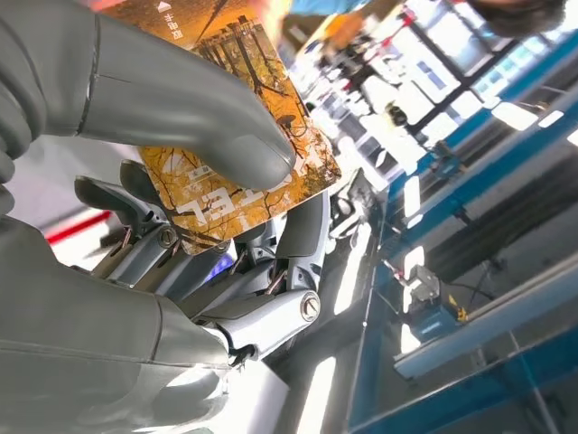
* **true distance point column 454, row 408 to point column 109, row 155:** 1.98 m
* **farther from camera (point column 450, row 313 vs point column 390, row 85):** point column 390, row 85
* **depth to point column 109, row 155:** 1.39 m
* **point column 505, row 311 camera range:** 2.06 m
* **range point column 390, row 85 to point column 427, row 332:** 2.77 m
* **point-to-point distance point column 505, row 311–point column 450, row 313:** 0.32 m
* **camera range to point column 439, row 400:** 1.96 m
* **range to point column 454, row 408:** 1.95 m
